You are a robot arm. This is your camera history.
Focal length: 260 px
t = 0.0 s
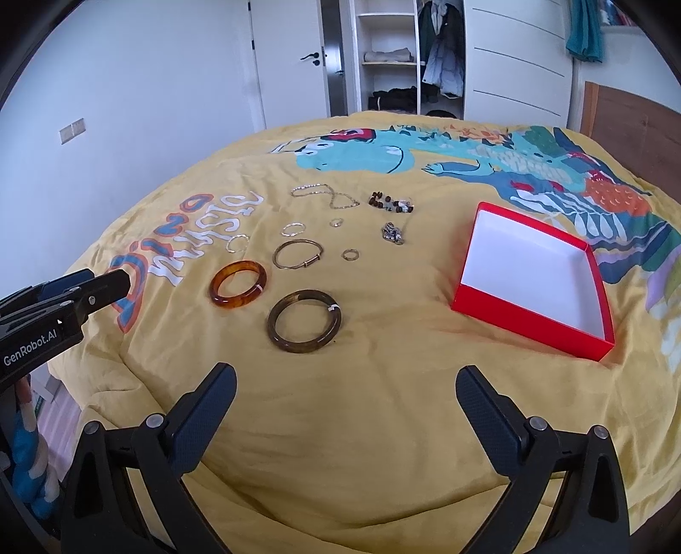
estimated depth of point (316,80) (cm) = 147.5
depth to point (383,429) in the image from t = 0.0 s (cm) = 18.2
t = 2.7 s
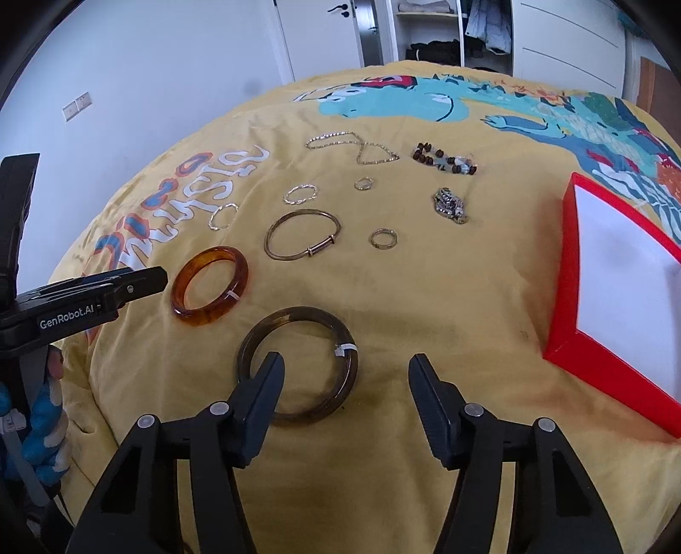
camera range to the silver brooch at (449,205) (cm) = 22.1
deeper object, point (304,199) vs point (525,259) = point (304,199)
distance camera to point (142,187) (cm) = 43.0
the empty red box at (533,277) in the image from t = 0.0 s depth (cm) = 28.8
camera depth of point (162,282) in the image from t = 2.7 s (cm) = 15.2
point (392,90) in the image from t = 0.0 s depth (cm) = 135.7
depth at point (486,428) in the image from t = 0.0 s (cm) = 7.3
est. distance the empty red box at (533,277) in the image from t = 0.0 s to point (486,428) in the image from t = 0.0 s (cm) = 30.3
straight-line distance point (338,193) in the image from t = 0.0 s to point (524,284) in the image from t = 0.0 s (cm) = 35.2
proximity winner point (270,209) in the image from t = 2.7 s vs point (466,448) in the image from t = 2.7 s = point (466,448) in the image from t = 2.7 s
